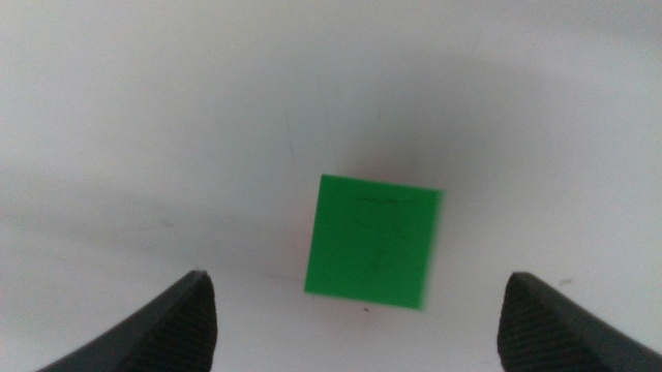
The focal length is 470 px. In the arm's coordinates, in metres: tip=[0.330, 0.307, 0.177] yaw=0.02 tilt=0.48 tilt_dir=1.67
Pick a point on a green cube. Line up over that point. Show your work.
Green cube: pixel (372, 240)
Going straight down, the gripper lands at: (355, 285)
Offset right in the picture ≈ 0.007 m
Offset up in the picture ≈ 0.019 m
Picture right, in the arm's axes = (cos(yaw), sin(yaw)) = (cos(0.02), sin(0.02)) = (1.000, 0.020)
Picture up, in the arm's axes = (-sin(yaw), cos(yaw)) = (-0.020, 1.000)
Move = offset right * picture right + offset up * picture up = 0.007 * (1.000, 0.020) + 0.019 * (-0.020, 1.000) = (0.007, 0.019) m
Target = tip + move = (0.330, 0.307) + (0.007, 0.019) = (0.337, 0.326) m
Distance to move = sqrt(0.007^2 + 0.019^2) = 0.02025 m
Lined up to begin with (within 0.02 m)? 0.02025 >= 0.02, so no
